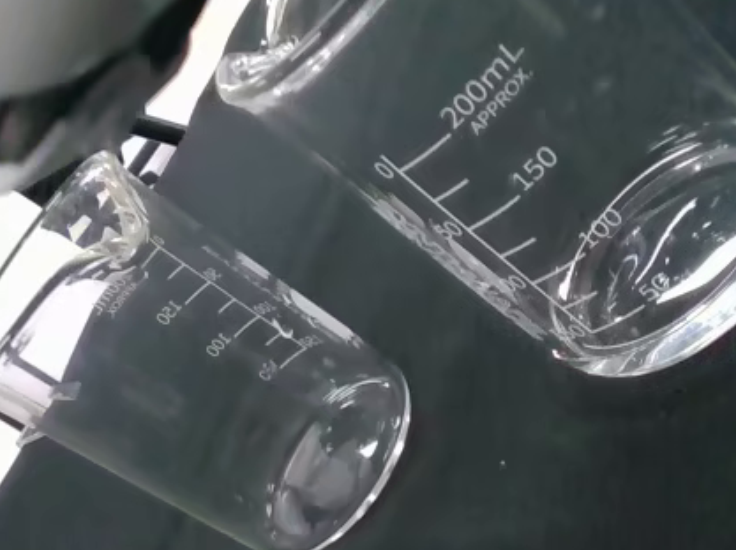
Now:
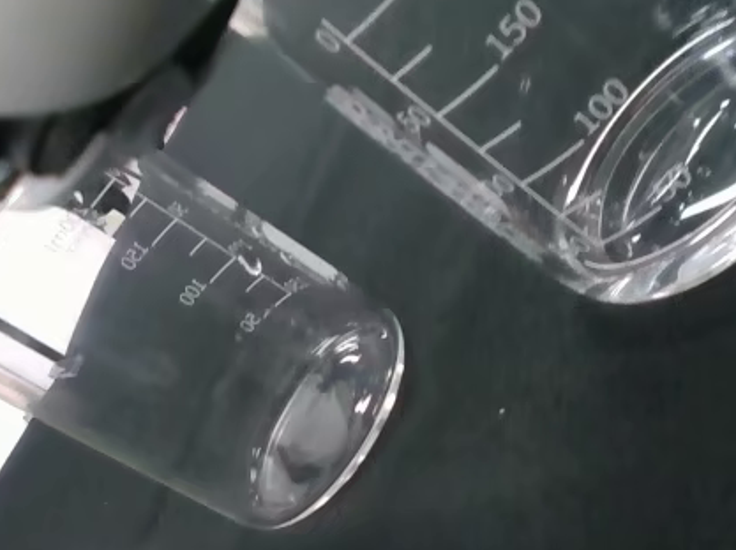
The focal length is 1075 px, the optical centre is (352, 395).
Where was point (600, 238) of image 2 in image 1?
[593, 327]
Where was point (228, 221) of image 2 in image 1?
[258, 286]
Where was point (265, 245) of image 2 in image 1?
[291, 309]
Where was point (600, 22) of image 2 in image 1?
[600, 158]
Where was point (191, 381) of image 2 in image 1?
[225, 428]
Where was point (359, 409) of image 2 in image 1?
[368, 454]
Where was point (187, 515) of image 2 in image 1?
[201, 543]
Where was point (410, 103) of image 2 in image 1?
[446, 218]
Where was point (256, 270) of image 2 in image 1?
[284, 332]
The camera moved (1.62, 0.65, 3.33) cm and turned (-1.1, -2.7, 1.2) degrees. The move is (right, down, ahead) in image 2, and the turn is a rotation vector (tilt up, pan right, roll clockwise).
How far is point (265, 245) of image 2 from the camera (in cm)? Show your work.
In image 1: (291, 309)
Lens distortion: small
Corrected for the turn = (291, 309) rotated by (1.1, 2.7, -1.2) degrees = (340, 289)
Shift in x = 340 - 265 = 75 px
Pixels from centre = 340 - 352 = -12 px
Depth = (focal length * move right - pixels from centre * move ahead) / shift = (1075 * 1.62 - (-12) * 3.33) / 75 = (1741.5 - (-39.96)) / 75 = 1781.46 / 75 = 23.8 cm
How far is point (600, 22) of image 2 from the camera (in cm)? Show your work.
In image 1: (600, 158)
Lens distortion: small
Corrected for the turn = (600, 158) rotated by (1.1, 2.7, -1.2) degrees = (650, 127)
Shift in y = 127 - 22 = 105 px
Pixels from centre = 127 - 395 = -268 px
Depth = (focal length * move down - pixels from centre * move ahead) / shift = (1075 * 0.65 - (-268) * 3.33) / 105 = (698.75 - (-892.44)) / 105 = 1591.19 / 105 = 15.2 cm
